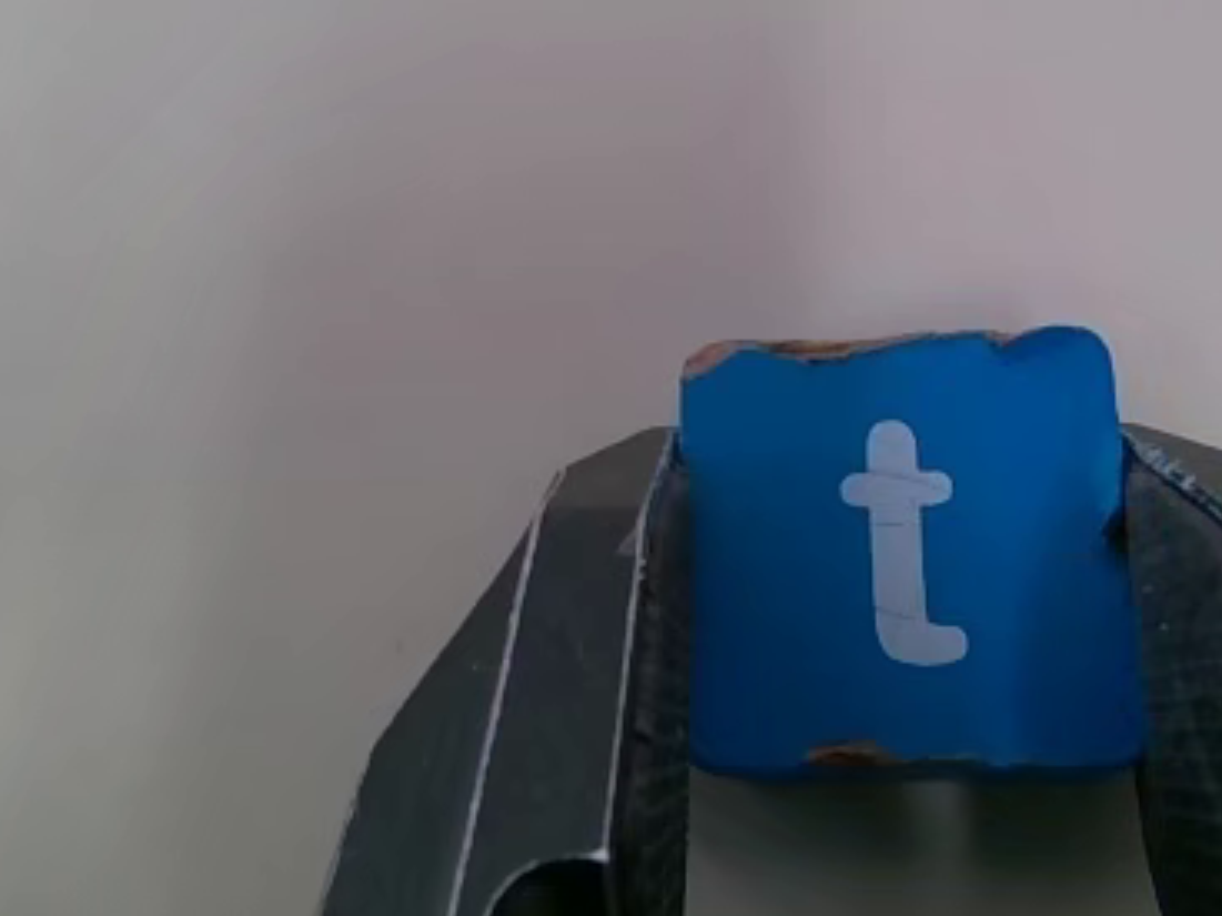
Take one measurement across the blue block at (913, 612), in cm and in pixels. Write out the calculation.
Actual size ≈ 3.1 cm
Endpoints: (902, 341), (920, 770)
Apparent size = √((920 - 902)² + (770 - 341)²) = 429 px
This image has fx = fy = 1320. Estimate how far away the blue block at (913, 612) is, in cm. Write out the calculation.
Depth = focal length × actual size / apparent size = 1320 × 3.1 / 429 = 9.5 cm
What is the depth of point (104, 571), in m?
0.11
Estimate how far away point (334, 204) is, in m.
0.12
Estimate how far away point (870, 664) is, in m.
0.09
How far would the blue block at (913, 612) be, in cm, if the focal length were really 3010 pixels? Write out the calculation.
Depth = focal length × actual size / apparent size = 3010 × 3.1 / 429 = 21.8 cm
